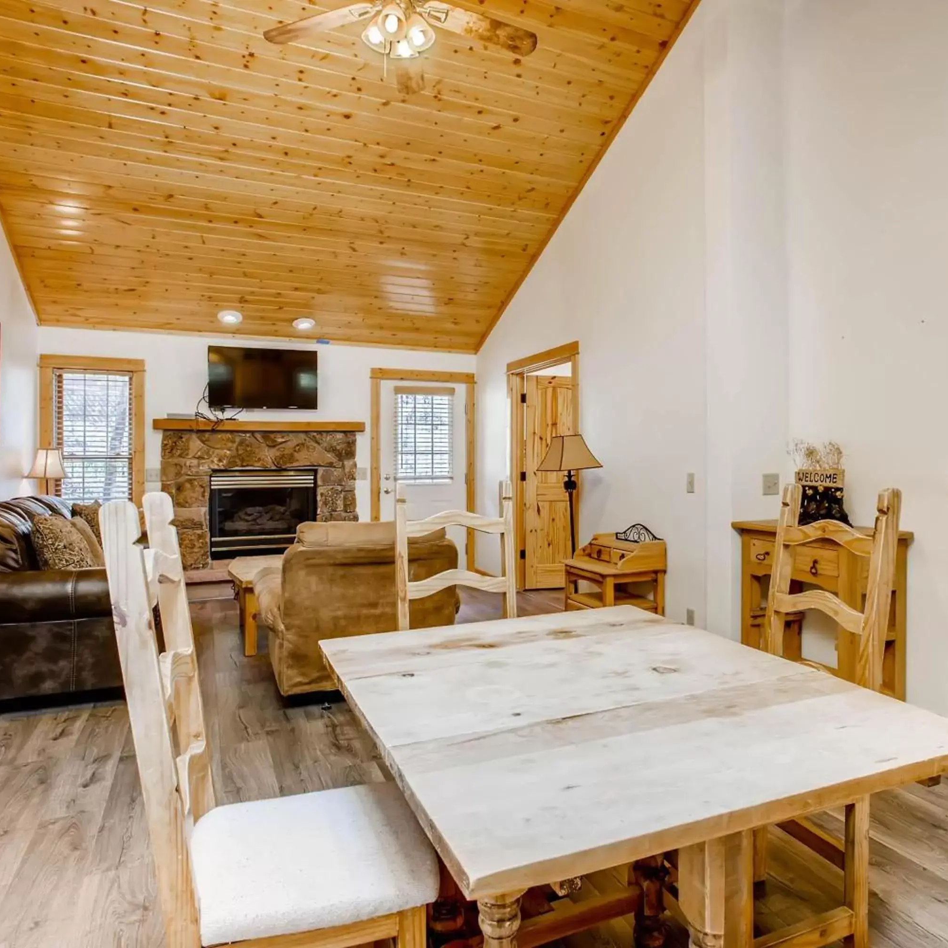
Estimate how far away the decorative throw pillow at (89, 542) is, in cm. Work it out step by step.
Opposite edges: (78, 516), (103, 566)
Physical size ≈ 34.8 cm
Size in pixels = √((103 - 78)² + (566 - 516)²) = 56 px
Focal length ≈ 710 px
Distance from the camera = focal length · physical size / size in pixels = 710 · 34.8 / 56 = 441.2 cm
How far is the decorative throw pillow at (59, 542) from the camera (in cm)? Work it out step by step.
Opposite edges: (32, 542), (88, 542)
Physical size ≈ 29.8 cm
Size in pixels = 88 - 32 = 56 px
Distance from the camera = focal length · physical size / size in pixels = 710 · 29.8 / 56 = 377.8 cm
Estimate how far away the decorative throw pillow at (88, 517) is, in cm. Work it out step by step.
Opposite edges: (96, 500), (96, 541)
Physical size ≈ 30.3 cm
Size in pixels = 541 - 500 = 41 px
Distance from the camera = focal length · physical size / size in pixels = 710 · 30.3 / 41 = 524.7 cm
